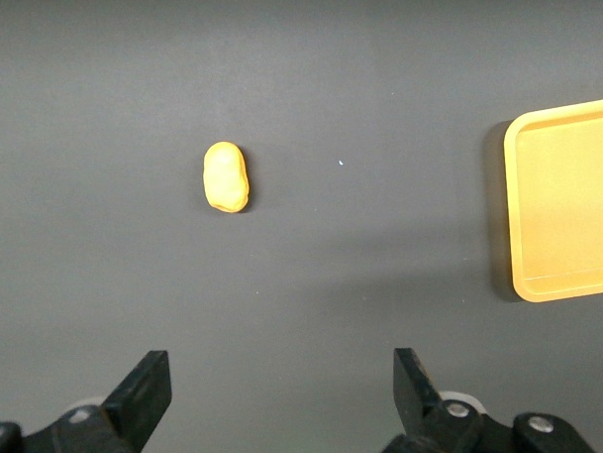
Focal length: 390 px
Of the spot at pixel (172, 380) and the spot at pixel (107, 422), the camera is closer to the spot at pixel (107, 422).
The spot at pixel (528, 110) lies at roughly 50.7 cm from the camera.
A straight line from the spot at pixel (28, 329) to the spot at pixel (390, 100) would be 63.4 cm long.
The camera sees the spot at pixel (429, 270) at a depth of 55.4 cm.
